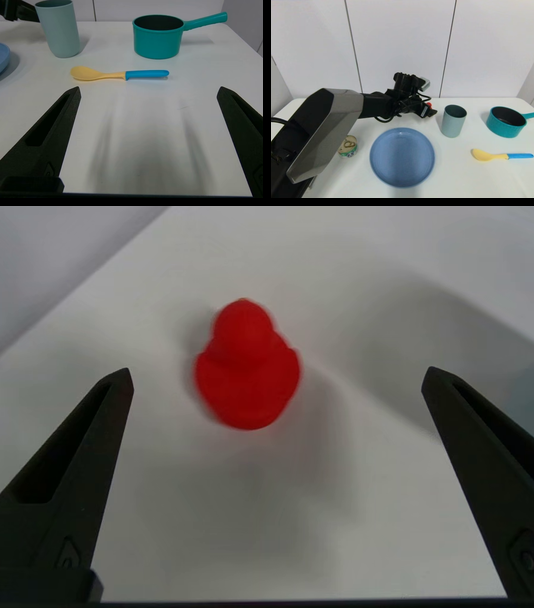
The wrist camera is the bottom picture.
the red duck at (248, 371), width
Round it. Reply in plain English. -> The red duck at (248, 371) is roughly 5 cm across.
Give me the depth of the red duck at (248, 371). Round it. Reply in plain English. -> The distance between the lens and the red duck at (248, 371) is 17 cm.
